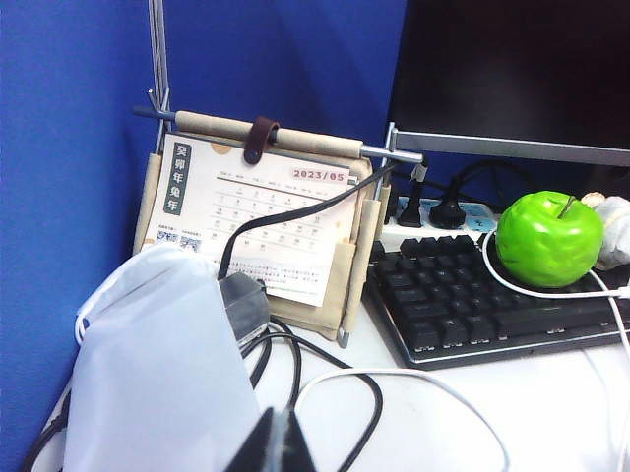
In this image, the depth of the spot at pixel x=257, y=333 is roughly 34.9 cm.
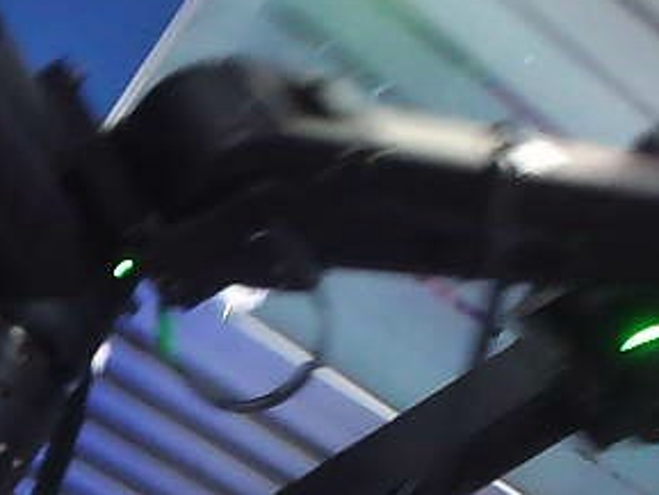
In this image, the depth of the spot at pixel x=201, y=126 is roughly 31.9 cm.
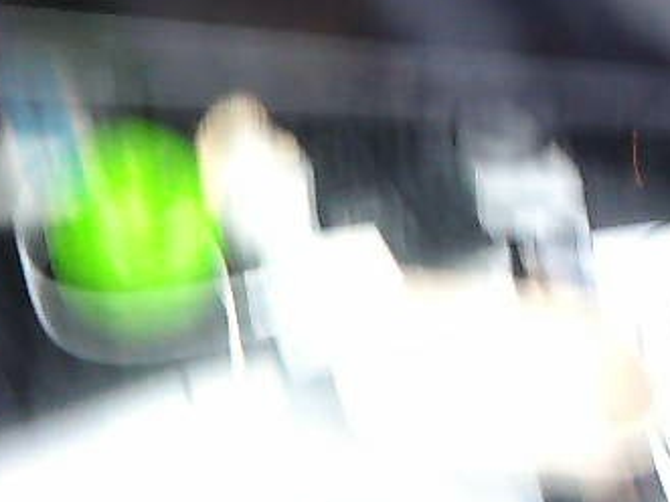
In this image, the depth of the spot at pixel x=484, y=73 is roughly 57.6 cm.
